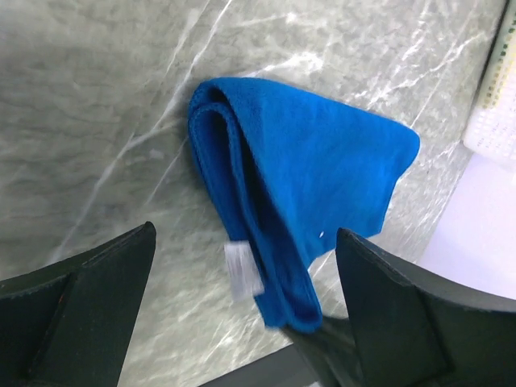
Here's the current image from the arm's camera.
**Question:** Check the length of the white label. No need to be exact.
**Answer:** 3 centimetres

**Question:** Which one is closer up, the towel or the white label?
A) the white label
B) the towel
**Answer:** A)

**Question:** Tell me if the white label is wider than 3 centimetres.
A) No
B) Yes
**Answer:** A)

